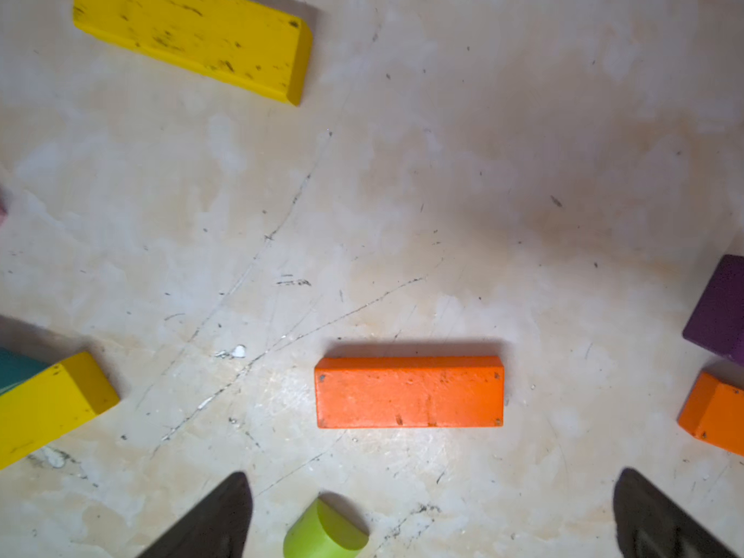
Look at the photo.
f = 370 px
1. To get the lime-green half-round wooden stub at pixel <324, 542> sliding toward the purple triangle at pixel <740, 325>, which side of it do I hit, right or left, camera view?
left
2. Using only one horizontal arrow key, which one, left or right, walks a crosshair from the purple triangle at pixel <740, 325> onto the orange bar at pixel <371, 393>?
left
